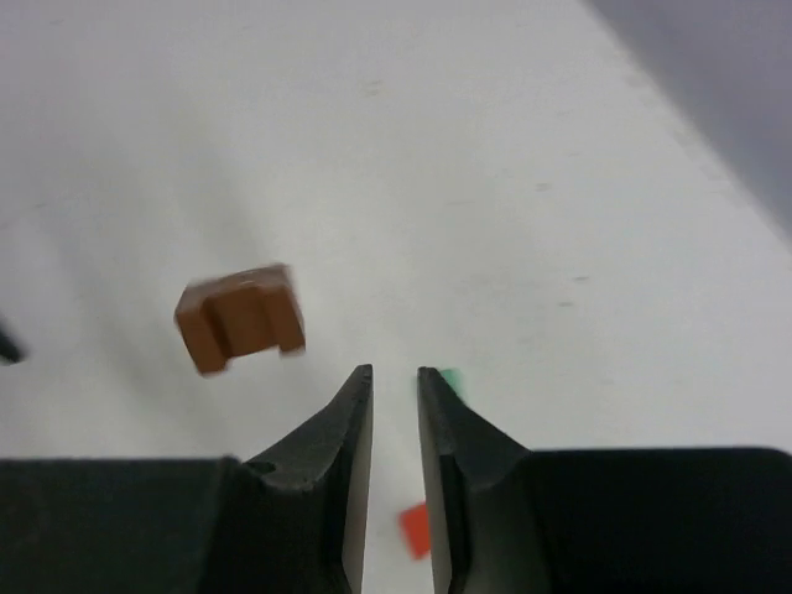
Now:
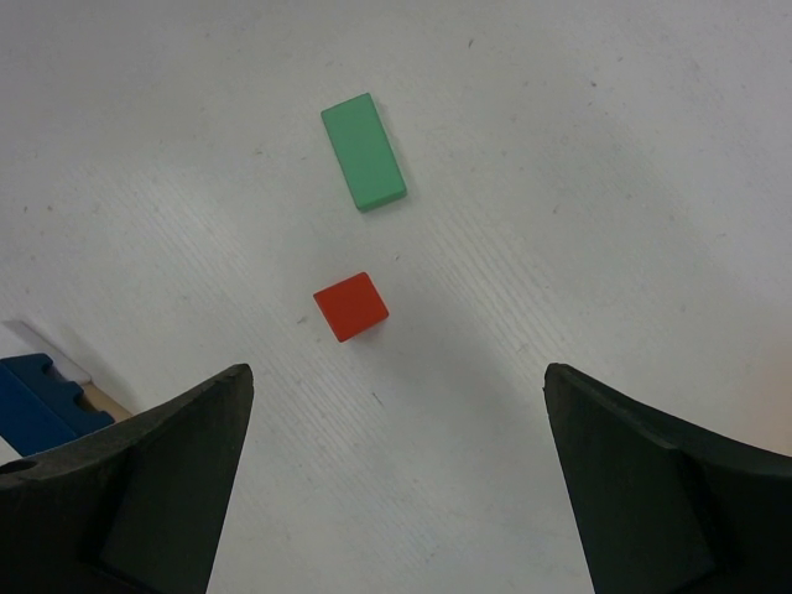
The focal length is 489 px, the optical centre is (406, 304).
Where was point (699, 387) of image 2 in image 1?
out of view
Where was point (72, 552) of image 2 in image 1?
on the gripper
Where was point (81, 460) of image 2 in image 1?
on the gripper
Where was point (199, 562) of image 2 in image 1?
on the gripper
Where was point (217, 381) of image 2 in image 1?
on the gripper
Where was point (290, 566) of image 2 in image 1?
out of view
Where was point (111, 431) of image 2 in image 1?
on the gripper
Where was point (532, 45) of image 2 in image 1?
[524, 357]
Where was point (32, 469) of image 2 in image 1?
on the gripper
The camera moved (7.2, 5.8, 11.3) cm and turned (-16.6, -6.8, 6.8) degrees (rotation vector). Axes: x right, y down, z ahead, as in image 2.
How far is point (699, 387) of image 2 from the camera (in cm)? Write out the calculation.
Match in image 1: out of view, so can't triangulate
Estimated depth ≈ 26.4 cm
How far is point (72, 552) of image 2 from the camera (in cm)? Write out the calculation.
Match in image 1: it moves with the camera, so can't triangulate
Estimated depth ≈ 6.7 cm
